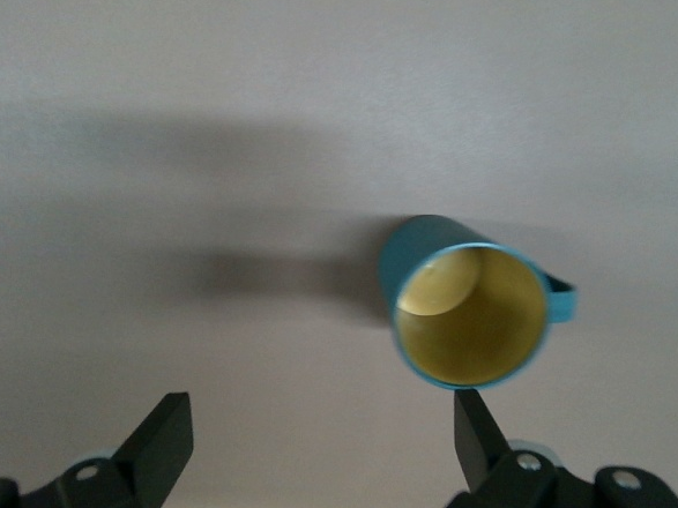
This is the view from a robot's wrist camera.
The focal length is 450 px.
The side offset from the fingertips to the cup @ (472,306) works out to 95mm right.
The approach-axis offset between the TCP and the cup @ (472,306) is 148mm.
